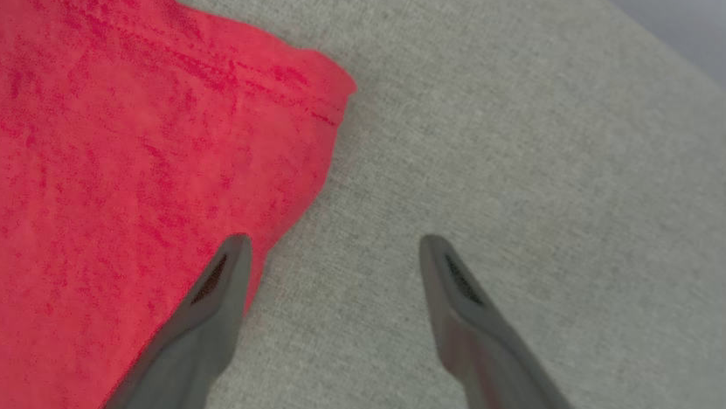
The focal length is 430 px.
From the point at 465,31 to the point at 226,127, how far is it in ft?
0.33

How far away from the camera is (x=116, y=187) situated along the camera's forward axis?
0.15m

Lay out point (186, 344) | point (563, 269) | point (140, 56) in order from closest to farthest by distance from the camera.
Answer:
point (186, 344), point (140, 56), point (563, 269)

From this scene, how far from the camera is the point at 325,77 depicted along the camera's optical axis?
0.517ft

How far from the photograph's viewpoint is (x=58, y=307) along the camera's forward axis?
0.470 ft

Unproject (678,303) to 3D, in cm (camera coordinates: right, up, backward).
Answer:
(14.9, -4.7, -20.8)

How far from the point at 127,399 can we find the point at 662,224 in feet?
0.72

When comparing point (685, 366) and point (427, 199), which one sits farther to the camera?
point (685, 366)

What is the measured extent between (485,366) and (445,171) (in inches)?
4.25

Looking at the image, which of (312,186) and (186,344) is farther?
(312,186)

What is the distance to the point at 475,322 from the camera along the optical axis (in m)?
0.08

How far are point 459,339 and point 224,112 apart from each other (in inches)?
4.59

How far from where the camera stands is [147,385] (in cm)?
6.3

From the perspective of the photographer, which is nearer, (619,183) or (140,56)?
(140,56)

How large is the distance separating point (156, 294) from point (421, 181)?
0.361ft

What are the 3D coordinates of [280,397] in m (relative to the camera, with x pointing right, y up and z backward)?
(-0.032, -0.076, -0.163)

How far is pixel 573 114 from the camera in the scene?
18.1 cm

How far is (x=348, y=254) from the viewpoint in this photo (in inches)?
6.49

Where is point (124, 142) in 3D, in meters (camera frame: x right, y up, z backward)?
(-0.087, 0.023, -0.149)

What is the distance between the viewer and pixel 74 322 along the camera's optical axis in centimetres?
14.5

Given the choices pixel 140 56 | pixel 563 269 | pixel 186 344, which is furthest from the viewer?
pixel 563 269

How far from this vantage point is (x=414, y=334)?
0.571ft
